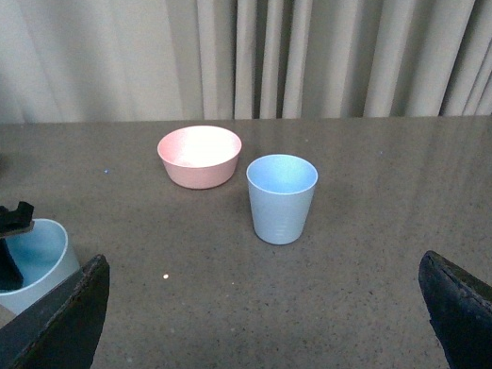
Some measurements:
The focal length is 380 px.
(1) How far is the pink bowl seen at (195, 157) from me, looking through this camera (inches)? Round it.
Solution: ~23 inches
